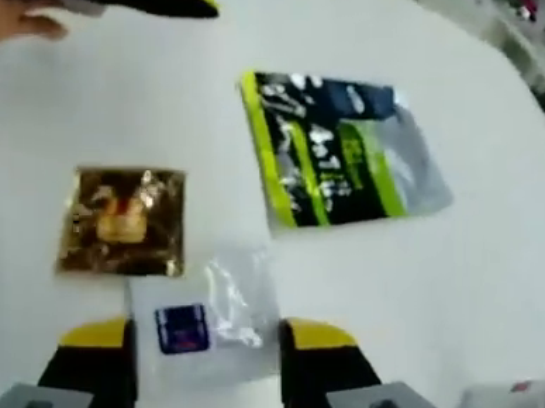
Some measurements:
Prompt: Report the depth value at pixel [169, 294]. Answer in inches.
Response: Depth: 5.3 in.

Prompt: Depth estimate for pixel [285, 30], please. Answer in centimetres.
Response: Depth: 25.0 cm.

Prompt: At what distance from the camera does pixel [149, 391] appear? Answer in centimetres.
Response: I'd say 11.3 cm.

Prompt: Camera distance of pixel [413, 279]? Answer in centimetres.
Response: 18.5 cm, roughly.

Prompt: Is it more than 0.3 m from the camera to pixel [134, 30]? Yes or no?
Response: no

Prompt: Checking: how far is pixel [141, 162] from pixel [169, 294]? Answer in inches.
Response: Roughly 3.0 in in a straight line.

